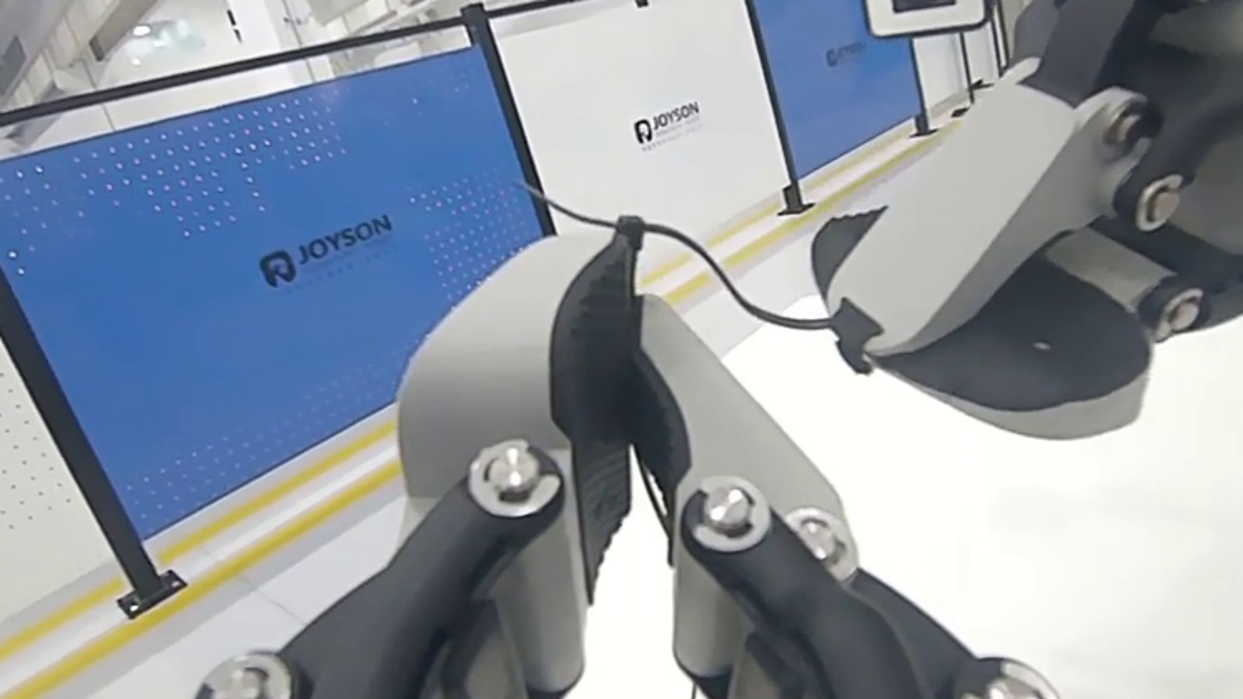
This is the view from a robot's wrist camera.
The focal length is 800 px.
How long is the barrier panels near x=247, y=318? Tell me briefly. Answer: Roughly 1.44 m at its longest.
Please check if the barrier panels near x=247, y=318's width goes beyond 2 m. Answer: no
